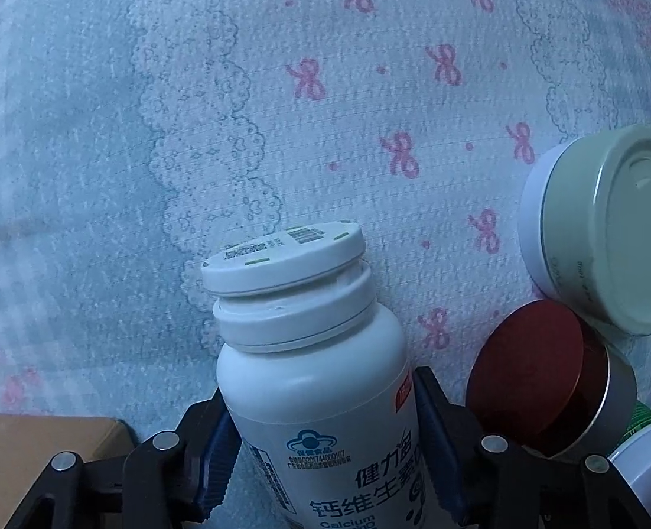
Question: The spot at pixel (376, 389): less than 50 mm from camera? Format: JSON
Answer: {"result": false}

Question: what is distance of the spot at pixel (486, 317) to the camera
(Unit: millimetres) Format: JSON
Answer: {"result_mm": 116}

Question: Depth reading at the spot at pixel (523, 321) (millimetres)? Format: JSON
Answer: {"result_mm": 115}

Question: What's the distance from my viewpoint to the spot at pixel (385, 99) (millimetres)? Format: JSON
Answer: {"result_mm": 105}

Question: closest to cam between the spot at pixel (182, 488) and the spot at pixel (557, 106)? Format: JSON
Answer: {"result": "spot at pixel (182, 488)"}

